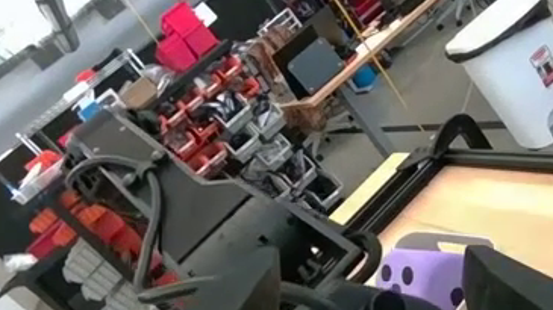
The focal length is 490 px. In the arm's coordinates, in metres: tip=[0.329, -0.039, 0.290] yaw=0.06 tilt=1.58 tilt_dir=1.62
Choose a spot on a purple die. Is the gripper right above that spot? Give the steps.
Purple die: pixel (418, 277)
Where the gripper would land: below the image
Offset right in the image ≈ -0.051 m
Offset up in the image ≈ 0.281 m
Image right, in the arm's axes = (cos(yaw), sin(yaw)) = (cos(0.06), sin(0.06)) = (0.998, 0.060)
Image up, in the arm's axes = (-sin(yaw), cos(yaw)) = (-0.060, 0.998)
Move = offset right × image right + offset up × image up = -0.051 × (0.998, 0.060) + 0.281 × (-0.060, 0.998) = (-0.068, 0.277) m
Goal = tip + move = (0.329, -0.039) + (-0.068, 0.277) = (0.261, 0.238) m
Distance to move = √((-0.068)² + 0.277²) = 0.285 m
Lined up (within 0.02 m)? 0.285 ≥ 0.02, so no
